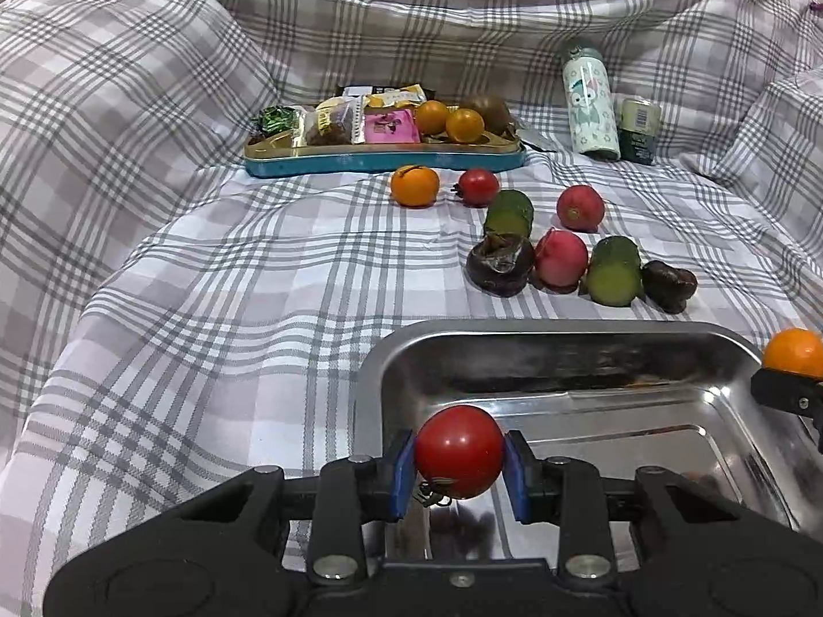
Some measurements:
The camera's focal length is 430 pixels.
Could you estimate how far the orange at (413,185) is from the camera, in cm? 33.8 centimeters
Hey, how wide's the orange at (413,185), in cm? 4.1 centimeters
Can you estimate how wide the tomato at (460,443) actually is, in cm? 3.1 centimeters
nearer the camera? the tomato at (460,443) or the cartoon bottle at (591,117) the tomato
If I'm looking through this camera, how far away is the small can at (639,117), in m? 0.501 meters
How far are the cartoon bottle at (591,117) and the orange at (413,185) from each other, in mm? 308 millimeters
